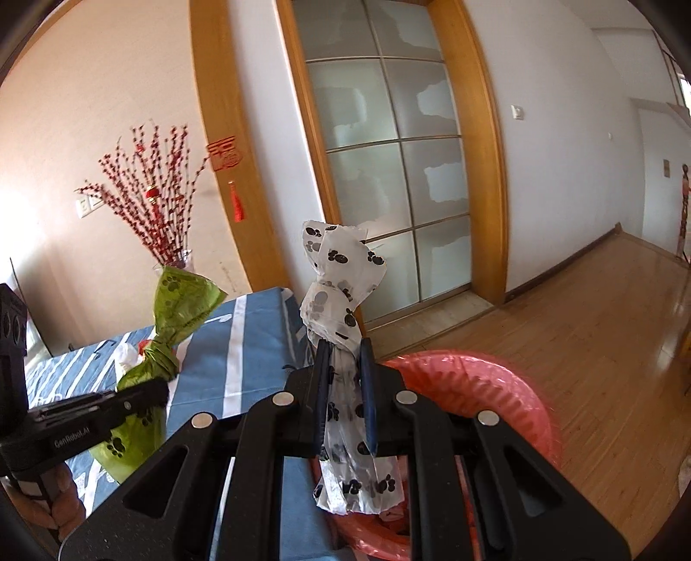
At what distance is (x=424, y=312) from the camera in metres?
1.678

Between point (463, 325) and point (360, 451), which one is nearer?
point (360, 451)

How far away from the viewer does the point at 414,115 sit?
123.3 centimetres

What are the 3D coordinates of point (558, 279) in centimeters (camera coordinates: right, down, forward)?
(167.0, -0.6, 159.4)

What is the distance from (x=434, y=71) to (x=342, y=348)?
1.708m

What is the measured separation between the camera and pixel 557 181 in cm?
135.1

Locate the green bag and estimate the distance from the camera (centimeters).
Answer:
(173, 302), 19.5 centimeters

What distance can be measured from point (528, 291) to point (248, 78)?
2.065 m

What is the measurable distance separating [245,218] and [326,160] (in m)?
0.372

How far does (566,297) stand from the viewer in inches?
54.87

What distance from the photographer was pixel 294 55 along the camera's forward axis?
726 millimetres

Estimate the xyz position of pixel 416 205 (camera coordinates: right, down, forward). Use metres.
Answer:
(0.410, -0.427, 1.438)

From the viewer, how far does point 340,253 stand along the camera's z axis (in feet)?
0.464

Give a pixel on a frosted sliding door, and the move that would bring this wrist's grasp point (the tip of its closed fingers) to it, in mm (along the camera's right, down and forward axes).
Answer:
[389, 173], offset (235, -608, 1197)

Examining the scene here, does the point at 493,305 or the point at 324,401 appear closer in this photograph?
the point at 324,401

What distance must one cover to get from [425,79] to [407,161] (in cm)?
54.5

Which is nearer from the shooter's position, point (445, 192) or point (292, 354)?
point (292, 354)

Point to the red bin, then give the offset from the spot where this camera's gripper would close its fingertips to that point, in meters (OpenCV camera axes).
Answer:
[497,389], offset (0.208, 0.112, 0.171)

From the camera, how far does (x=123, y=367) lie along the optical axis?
1.203 feet

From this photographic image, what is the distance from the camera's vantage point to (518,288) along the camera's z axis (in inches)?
61.00

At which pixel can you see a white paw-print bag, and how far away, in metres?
[339,276], 0.134 metres
